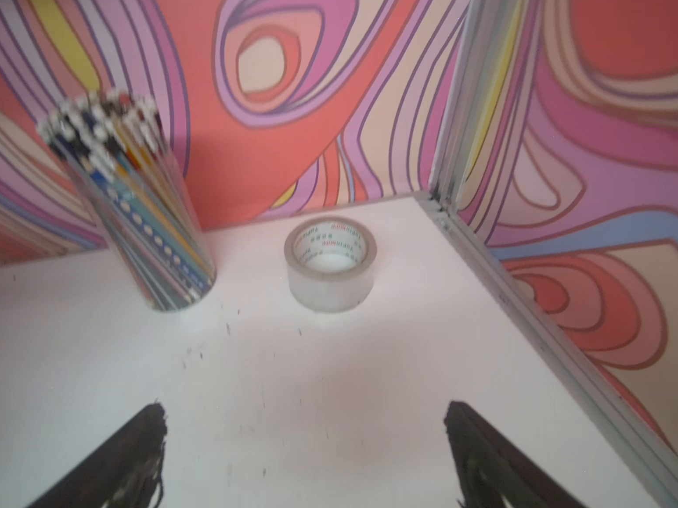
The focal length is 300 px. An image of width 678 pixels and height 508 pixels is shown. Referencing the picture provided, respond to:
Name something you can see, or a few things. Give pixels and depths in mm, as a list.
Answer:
- tape roll (329, 262): 363 mm

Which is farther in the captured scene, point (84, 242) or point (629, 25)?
point (84, 242)

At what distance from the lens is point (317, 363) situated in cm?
27.2

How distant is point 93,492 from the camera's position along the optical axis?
0.059 metres

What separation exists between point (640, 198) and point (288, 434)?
318 mm

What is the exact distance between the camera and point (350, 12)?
335 mm

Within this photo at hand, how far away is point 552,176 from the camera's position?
31.8 cm

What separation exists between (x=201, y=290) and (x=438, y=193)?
37.6cm

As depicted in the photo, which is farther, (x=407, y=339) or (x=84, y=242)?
(x=84, y=242)

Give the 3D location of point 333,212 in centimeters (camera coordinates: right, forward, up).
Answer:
(-1.1, 44.0, 5.8)

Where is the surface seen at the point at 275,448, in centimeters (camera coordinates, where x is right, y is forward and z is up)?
(-4.9, 22.1, -13.8)

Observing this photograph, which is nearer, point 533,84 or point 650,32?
point 650,32

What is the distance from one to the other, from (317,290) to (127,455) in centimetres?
22.3

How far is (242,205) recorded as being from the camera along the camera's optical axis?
43.5 cm

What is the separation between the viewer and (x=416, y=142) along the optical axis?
0.452 meters

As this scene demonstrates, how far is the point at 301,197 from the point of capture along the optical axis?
455 mm

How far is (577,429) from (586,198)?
18.0 centimetres

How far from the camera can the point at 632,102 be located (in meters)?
0.244
